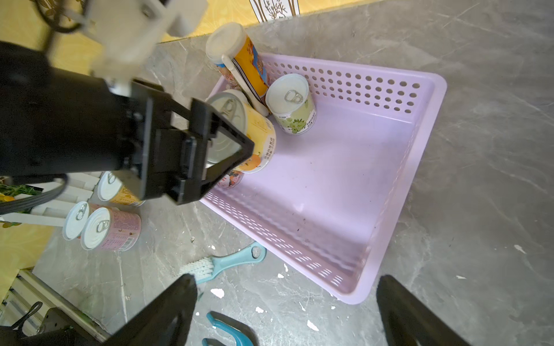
Judging by the wrist camera, the tool tip reaches alignment with the tall can @ (291, 106) by moving up.
The fingertips would draw even with the lilac basket @ (320, 204) after a forward move of 19.0 cm.
Straight-line range from the fingertips to the teal brush @ (210, 265): 27.5 cm.
Along where the gripper points, the separation between its tips and the tall can @ (291, 106) is 26.1 cm.
Measured against the claw, the lilac basket @ (320, 204) lies right.
From the hand's current position, the tall can @ (291, 106) is to the right.
